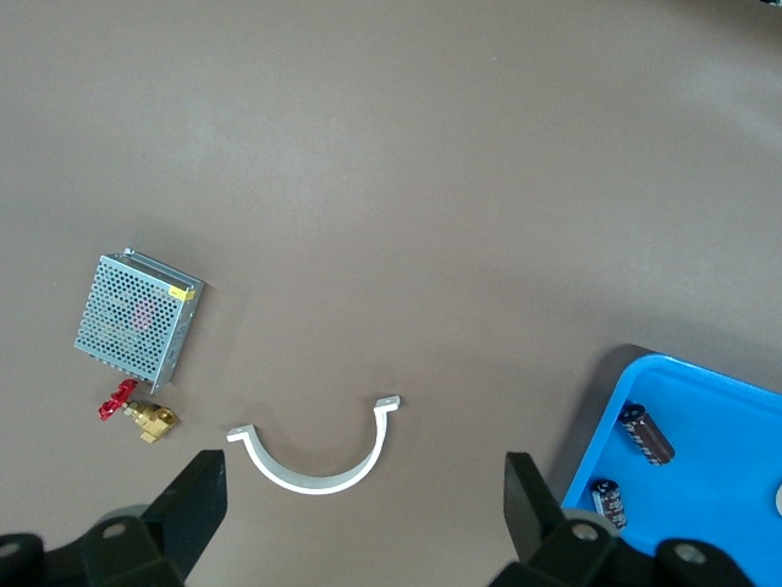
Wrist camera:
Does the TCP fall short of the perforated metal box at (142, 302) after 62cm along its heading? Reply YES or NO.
NO.
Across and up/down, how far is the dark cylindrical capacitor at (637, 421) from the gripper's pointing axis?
Right 26.1cm and down 9.3cm.
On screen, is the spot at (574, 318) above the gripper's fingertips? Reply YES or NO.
YES.
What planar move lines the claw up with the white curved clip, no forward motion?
Left 9.7cm and down 18.2cm.
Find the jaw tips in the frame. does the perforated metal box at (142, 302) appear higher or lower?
Higher.
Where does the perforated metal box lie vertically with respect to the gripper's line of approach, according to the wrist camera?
Up 2.9cm.
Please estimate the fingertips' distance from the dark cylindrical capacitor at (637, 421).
Roughly 42.1cm.
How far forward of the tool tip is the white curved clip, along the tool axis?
Roughly 36.3cm.
